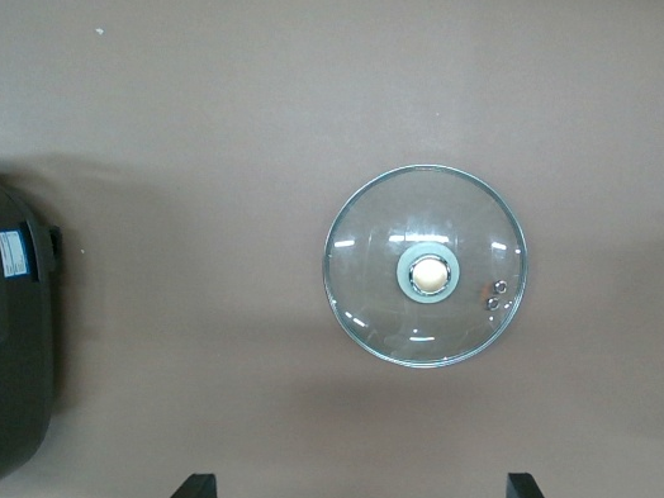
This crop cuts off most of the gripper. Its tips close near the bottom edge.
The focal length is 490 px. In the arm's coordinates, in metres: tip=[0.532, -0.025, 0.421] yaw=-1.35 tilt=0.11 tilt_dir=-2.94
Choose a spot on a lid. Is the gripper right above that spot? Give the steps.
Lid: at (425, 262)
Where the gripper would land: (386, 280)
Gap right in the picture ~ 0.044 m
Gap up in the picture ~ 0.025 m
Picture right, in the arm's axes = (cos(yaw), sin(yaw)) = (cos(-1.35), sin(-1.35)) = (0.219, -0.976)
Picture up, in the arm's axes = (-sin(yaw), cos(yaw)) = (0.976, 0.219)
Move = gap right * picture right + gap up * picture up = 0.044 * (0.219, -0.976) + 0.025 * (0.976, 0.219) = (0.034, -0.037) m
Goal = tip + move = (0.532, -0.025) + (0.034, -0.037) = (0.566, -0.062) m
Length of the move = sqrt(0.034**2 + (-0.037)**2) = 0.050 m
Lined up (within 0.02 m)? 0.050 >= 0.02, so no
